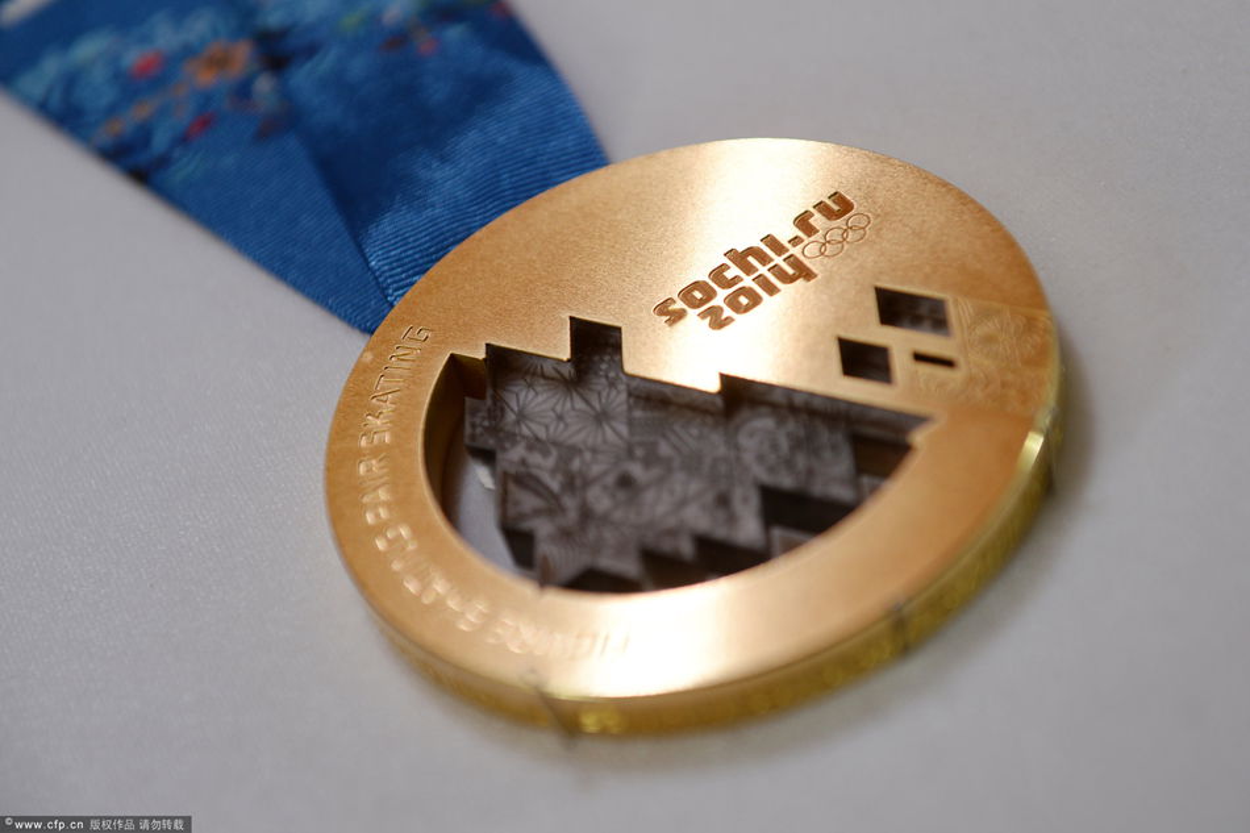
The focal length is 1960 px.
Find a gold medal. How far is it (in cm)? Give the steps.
Pixel: (700, 434)
Edge pixels: (348, 555), (1048, 313)
Apparent size = sqrt((1048 - 348)^2 + (555 - 313)^2) = 741 px
Real size ≈ 9.9 cm
Distance = focal length * real size / apparent size = 1960 * 9.9 / 741 = 26.2 cm
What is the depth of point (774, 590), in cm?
24.3
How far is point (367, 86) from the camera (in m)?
0.345
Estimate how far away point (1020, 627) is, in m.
0.246
